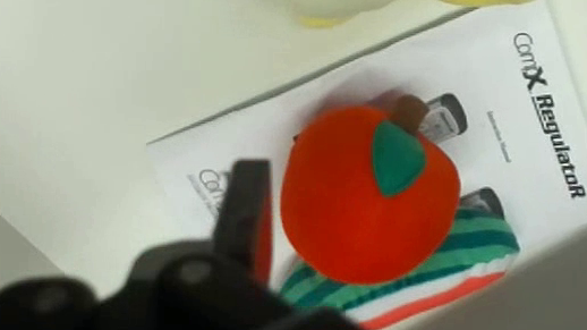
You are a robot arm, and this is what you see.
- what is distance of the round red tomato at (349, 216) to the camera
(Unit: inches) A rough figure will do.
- 15 inches
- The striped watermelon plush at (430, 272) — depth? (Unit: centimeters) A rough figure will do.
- 42 centimeters
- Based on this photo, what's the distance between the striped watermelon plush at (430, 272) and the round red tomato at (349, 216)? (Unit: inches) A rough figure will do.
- 3 inches
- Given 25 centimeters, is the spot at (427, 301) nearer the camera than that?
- no
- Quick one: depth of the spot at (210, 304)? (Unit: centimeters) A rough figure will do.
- 11 centimeters
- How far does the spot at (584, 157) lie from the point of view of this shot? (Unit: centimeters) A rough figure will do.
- 44 centimeters
